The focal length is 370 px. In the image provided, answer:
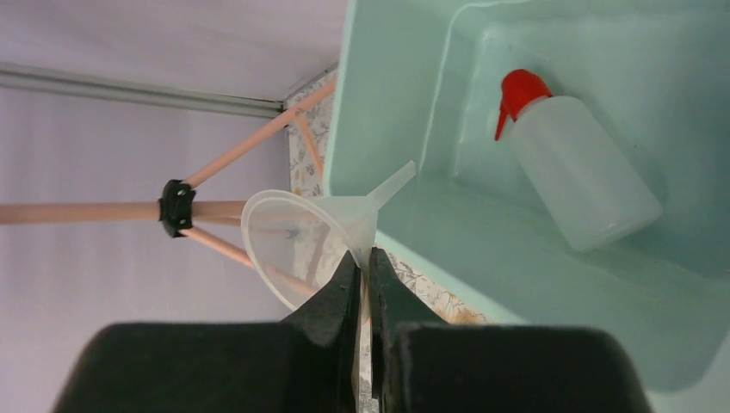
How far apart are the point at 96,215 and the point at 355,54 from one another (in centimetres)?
29.2

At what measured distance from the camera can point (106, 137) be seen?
61.9cm

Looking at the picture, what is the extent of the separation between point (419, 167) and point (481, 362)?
0.353 meters

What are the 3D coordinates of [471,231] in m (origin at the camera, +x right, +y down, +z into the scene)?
(0.078, 0.016, 0.283)

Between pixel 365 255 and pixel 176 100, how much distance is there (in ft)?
2.251

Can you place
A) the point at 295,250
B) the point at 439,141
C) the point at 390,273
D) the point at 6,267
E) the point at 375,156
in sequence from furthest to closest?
the point at 6,267, the point at 439,141, the point at 375,156, the point at 295,250, the point at 390,273

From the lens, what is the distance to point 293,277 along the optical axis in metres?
0.170

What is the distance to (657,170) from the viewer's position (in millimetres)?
253

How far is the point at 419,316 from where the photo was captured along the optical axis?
3.17 inches

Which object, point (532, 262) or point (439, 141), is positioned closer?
point (532, 262)

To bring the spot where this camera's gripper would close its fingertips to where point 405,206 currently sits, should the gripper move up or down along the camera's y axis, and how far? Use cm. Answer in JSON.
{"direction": "up", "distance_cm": 2.2}

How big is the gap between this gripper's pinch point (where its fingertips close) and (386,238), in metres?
0.117

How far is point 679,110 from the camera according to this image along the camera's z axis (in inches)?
9.52

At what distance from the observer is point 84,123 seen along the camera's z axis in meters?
0.602

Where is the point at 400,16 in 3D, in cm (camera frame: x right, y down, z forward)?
(2.7, -16.4, 31.3)

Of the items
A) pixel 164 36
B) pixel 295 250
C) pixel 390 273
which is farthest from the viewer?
pixel 164 36

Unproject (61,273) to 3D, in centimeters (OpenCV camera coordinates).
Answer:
(-47.7, 9.7, 57.1)

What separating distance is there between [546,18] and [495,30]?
5.4 cm

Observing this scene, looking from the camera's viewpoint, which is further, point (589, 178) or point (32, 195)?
point (32, 195)

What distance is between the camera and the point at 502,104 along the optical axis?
30.8cm

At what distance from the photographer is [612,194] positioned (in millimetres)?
233

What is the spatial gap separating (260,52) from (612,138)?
0.469 meters

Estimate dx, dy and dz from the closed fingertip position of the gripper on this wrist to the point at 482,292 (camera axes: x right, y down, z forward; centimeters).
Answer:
(6.3, 2.6, 5.4)

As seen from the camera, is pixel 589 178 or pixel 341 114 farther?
pixel 341 114

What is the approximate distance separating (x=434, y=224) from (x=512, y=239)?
0.192 ft

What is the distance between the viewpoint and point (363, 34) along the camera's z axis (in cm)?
30.2

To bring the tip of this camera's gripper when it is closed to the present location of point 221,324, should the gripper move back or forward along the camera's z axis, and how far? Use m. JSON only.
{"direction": "back", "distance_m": 0.115}
